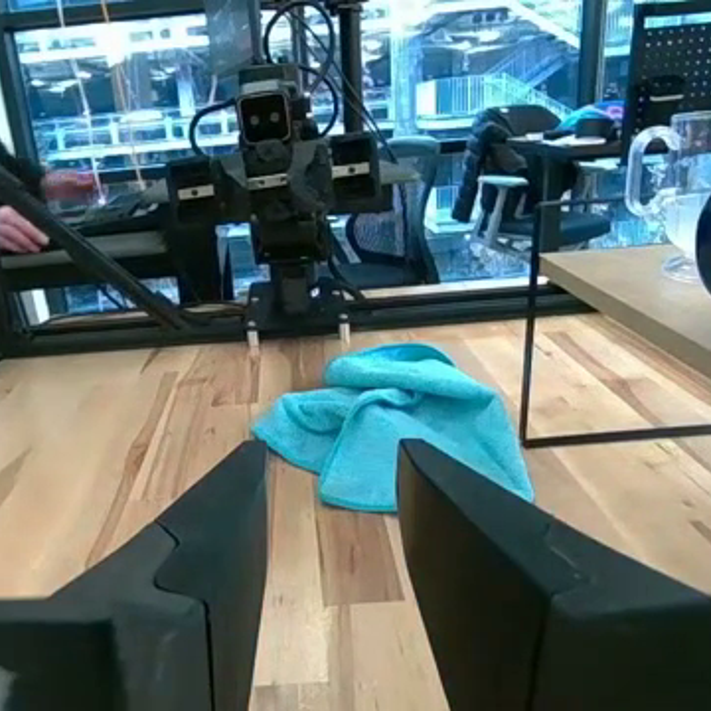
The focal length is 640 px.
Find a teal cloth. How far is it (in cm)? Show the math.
Location: (399, 395)
Endpoints: (258, 437), (508, 419)
Size in the image = √((508 - 258)² + (437 - 419)²) = 251 px
True size ≈ 19.2 cm
Depth = focal length × true size / size in the image = 640 × 19.2 / 251 = 49.0 cm
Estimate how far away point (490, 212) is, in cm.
346.2
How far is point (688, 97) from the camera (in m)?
2.100
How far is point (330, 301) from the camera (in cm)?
79.7
